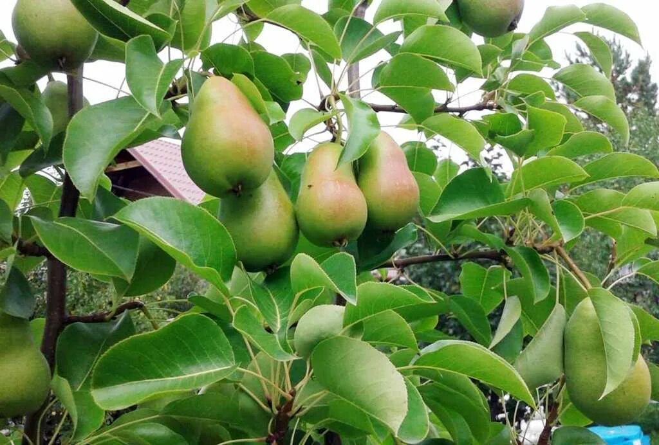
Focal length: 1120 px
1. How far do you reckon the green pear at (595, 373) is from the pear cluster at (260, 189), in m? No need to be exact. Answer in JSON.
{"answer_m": 0.30}
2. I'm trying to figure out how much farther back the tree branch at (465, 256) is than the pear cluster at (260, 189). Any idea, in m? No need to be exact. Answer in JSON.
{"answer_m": 0.16}
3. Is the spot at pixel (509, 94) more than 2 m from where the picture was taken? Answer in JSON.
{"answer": false}
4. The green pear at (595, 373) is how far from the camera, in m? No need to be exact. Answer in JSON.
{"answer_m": 0.87}
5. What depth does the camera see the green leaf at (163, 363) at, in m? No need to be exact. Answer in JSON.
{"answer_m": 0.72}
